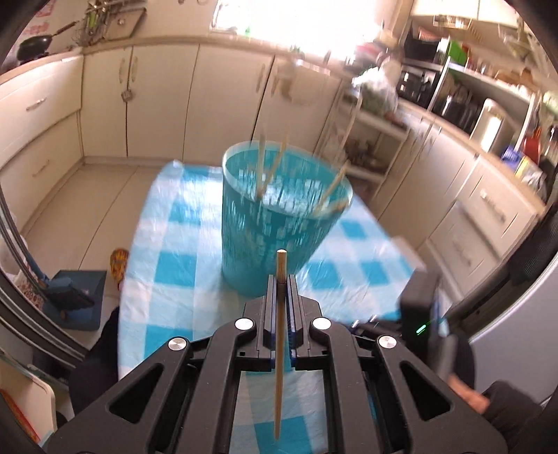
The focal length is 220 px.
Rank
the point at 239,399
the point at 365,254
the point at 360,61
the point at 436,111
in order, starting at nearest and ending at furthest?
the point at 239,399 < the point at 365,254 < the point at 436,111 < the point at 360,61

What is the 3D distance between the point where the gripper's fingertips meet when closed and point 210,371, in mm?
83

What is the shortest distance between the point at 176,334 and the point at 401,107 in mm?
1358

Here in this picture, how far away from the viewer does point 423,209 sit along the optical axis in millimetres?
836

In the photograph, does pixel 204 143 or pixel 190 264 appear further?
pixel 204 143

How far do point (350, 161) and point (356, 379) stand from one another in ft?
3.56

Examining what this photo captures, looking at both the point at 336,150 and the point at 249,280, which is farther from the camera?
the point at 336,150

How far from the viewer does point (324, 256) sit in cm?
36.2

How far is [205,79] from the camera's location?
2.708ft

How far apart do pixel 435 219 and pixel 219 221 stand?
898 mm

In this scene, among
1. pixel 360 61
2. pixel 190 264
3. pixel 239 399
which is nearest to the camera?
pixel 239 399

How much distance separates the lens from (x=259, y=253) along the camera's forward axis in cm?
20.1

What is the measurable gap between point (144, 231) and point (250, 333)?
28.9 centimetres

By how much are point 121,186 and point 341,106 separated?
1234 millimetres

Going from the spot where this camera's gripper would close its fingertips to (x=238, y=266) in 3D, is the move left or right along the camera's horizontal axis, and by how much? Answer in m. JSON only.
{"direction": "left", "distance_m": 0.043}

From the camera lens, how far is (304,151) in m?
1.19

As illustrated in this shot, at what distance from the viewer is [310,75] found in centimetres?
76.8

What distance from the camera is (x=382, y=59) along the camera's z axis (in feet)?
2.93

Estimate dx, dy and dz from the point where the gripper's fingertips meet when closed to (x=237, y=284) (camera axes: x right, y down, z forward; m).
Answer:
(-0.049, 0.036, 0.125)

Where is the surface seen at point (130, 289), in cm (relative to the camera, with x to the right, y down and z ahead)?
(-18.3, 7.8, 21.4)

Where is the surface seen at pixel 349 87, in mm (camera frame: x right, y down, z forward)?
(364, -701, 866)

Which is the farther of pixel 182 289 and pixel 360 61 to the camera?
pixel 360 61

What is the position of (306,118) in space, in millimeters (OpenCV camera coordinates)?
(155, -582, 1039)

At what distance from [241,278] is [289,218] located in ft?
0.37

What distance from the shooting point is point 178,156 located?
43.37 inches

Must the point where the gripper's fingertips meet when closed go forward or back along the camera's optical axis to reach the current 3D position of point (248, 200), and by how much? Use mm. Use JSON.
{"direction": "forward", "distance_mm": 35}

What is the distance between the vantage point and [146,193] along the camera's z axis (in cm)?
95.5
